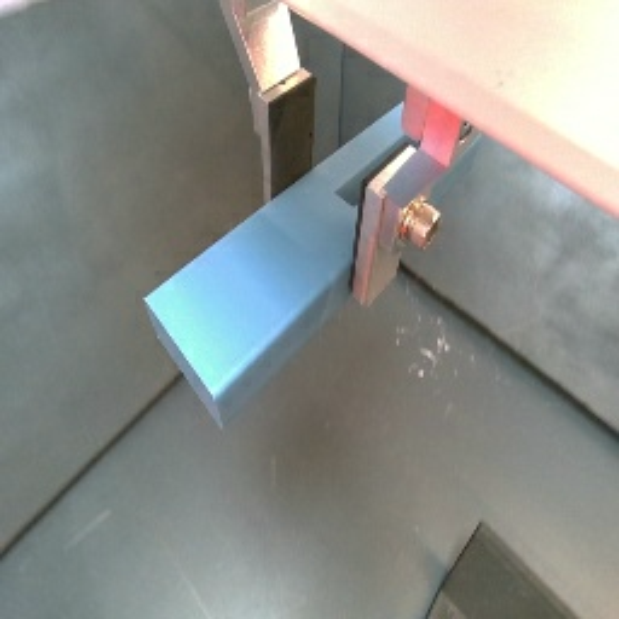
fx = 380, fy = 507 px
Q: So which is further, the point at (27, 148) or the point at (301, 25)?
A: The point at (301, 25).
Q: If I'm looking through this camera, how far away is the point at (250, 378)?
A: About 4.8 in.
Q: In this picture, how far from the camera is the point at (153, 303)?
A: About 5.0 in.
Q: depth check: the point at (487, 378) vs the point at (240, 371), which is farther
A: The point at (487, 378).
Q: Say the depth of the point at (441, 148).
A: About 4.3 in.
